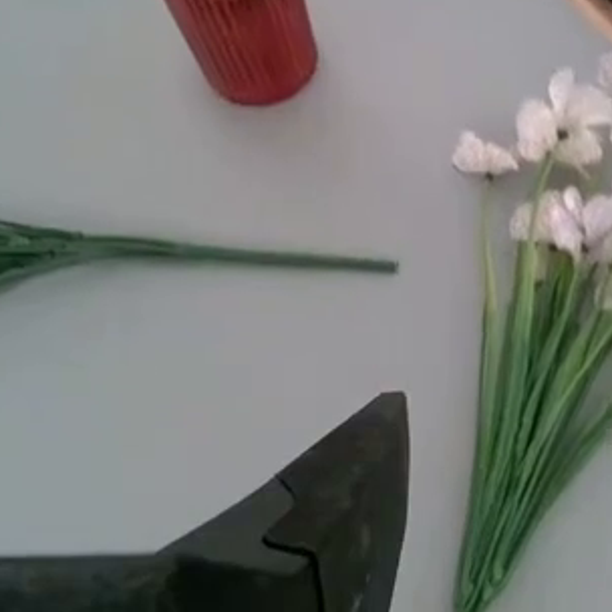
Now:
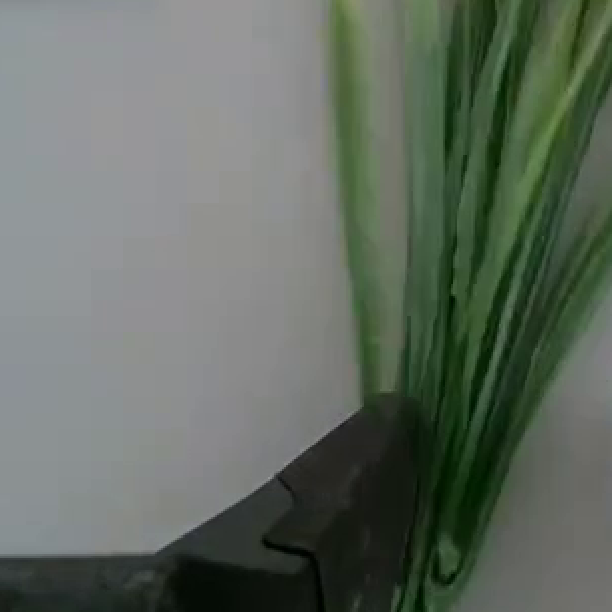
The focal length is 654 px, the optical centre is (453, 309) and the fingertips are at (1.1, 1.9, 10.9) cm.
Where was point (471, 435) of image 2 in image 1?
[515, 521]
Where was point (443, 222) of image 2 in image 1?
[518, 415]
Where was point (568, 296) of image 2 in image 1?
[569, 463]
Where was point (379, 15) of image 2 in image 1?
[503, 315]
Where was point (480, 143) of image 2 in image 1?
[538, 385]
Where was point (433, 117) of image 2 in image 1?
[521, 367]
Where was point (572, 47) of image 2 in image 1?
[585, 349]
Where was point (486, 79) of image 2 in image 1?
[544, 356]
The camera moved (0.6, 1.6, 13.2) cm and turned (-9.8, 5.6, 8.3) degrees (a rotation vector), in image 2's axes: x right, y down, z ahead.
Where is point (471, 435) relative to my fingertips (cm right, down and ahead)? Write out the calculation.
In image 1: (515, 521)
Lens distortion: too large to triangulate
Depth ≈ 10.9 cm
Right of the camera = (x - centre x) · depth / focal length = (471 - 453) · 10.9 / 654 = 0.3 cm
Down from the camera = (y - centre y) · depth / focal length = (435 - 309) · 10.9 / 654 = 2.1 cm
Offset = (right, down, depth) - fingertips = (0.3, 2.1, 10.9) - (1.1, 1.9, 10.9) = (-0.8, 0.2, 0.0) cm
Would closing now pinch that exact spot? yes
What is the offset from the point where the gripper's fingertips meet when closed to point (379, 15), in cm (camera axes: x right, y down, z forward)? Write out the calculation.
In image 1: (503, 315)
Lens distortion: small
Without the rotation = (503, 315) rotated by (9.8, -5.6, -8.3) degrees = (431, 200)
Shift in y = 200 - 15 = 185 px
Pixels from centre = 200 - 309 = -109 px
Depth = (focal length · move down - pixels from centre · move ahead) / shift = (654 · 1.6 - (-109) · 13.2) / 185 = (1046.4 - (-1438.8)) / 185 = 2485.2 / 185 = 13.4 cm
Right of the camera = (x - centre x) · depth / focal length = (379 - 453) · 13.4 / 654 = -1.5 cm
Down from the camera = (y - centre y) · depth / focal length = (15 - 309) · 13.4 / 654 = -6.0 cm
Offset = (right, down, depth) - fingertips = (-1.5, -6.0, 13.4) - (1.1, 1.9, 10.9) = (-2.6, -7.9, 2.5) cm
Would closing now pinch that exact spot? no
